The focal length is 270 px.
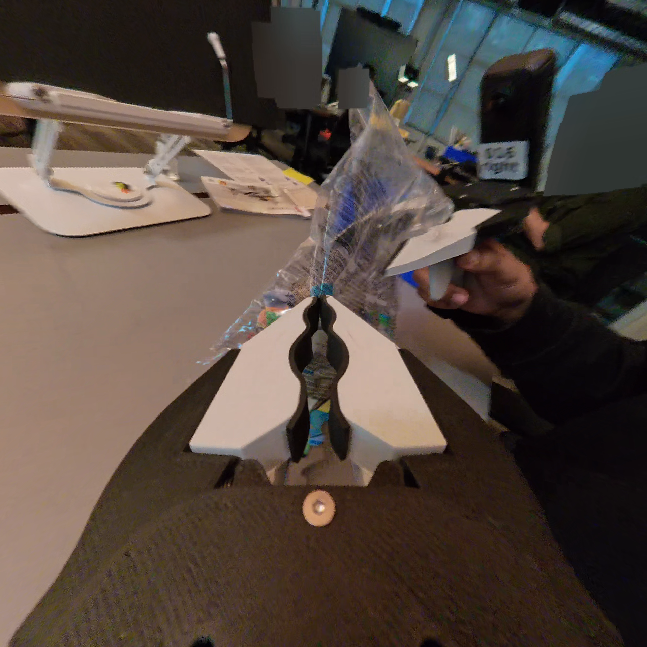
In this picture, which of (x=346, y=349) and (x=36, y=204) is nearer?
(x=346, y=349)

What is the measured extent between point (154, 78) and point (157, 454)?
0.401 m

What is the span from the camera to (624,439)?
0.232 m

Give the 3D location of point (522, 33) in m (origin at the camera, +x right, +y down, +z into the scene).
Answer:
(3.547, -5.177, 4.847)

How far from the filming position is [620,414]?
24.8 cm

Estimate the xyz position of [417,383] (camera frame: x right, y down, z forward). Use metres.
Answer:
(0.028, 0.018, 0.082)

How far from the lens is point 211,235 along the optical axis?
0.424 meters

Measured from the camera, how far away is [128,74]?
27.4 cm

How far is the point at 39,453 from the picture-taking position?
6.91 inches

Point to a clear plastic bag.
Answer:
(367, 210)

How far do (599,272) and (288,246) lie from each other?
163.6cm

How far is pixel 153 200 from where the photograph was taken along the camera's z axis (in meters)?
0.425

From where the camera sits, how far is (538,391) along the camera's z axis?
0.319 meters

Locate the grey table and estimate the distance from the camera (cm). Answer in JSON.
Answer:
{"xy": [122, 315], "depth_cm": 26.9}

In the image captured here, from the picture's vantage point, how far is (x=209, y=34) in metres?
0.326

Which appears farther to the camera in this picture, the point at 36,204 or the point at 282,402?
the point at 36,204

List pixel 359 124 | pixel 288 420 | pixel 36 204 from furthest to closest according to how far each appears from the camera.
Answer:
pixel 36 204 > pixel 359 124 > pixel 288 420

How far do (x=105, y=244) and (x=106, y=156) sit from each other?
0.904ft

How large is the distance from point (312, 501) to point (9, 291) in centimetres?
34.5
